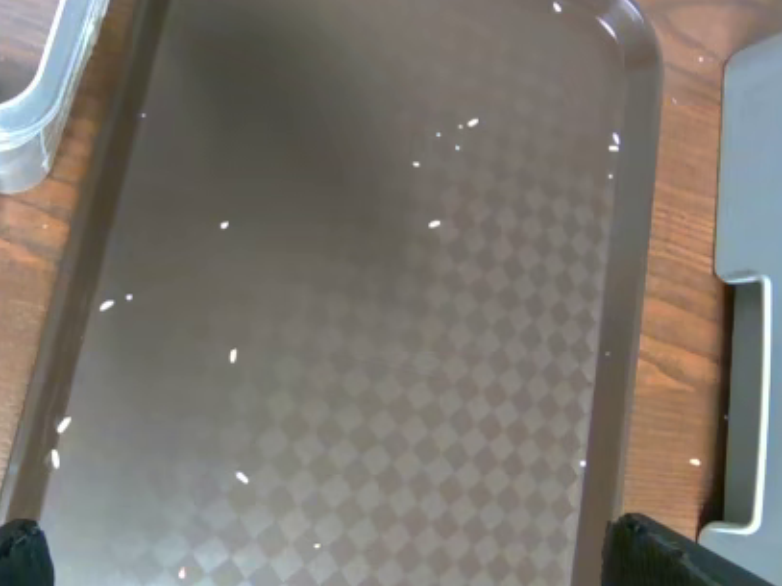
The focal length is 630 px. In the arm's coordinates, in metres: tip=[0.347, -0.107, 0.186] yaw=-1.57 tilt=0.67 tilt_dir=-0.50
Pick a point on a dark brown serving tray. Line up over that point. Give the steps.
Dark brown serving tray: pixel (327, 415)
Spot straight below the gripper: (160, 456)
Gap right in the image ≈ 0.077 m
Gap up in the image ≈ 0.018 m
Image right, in the arm's axes = (cos(yaw), sin(yaw)) = (cos(-1.57), sin(-1.57)) = (0.001, -1.000)
Image up, in the arm's axes = (-sin(yaw), cos(yaw)) = (1.000, 0.001)
Move = gap right × image right + gap up × image up = 0.077 × (0.001, -1.000) + 0.018 × (1.000, 0.001) = (0.018, -0.077) m
New position = tip + move = (0.347, -0.107) + (0.018, -0.077) = (0.365, -0.184) m
Distance to move = √(0.018² + (-0.077)²) = 0.079 m
Lined up to begin with (within 0.02 m)? 0.079 ≥ 0.02, so no
